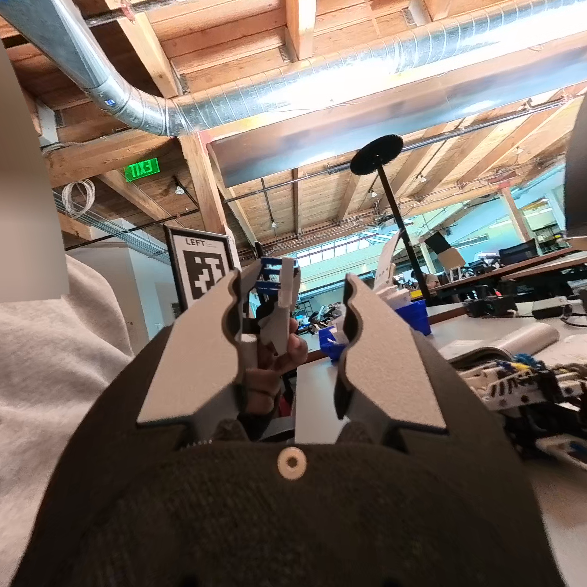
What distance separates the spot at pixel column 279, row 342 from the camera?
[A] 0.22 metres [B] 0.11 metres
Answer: [A] 0.22 metres
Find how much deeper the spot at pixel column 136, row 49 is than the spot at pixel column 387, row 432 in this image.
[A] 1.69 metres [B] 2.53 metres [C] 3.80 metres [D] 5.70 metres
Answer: [A] 1.69 metres
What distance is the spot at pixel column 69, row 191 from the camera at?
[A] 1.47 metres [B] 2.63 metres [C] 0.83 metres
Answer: [B] 2.63 metres
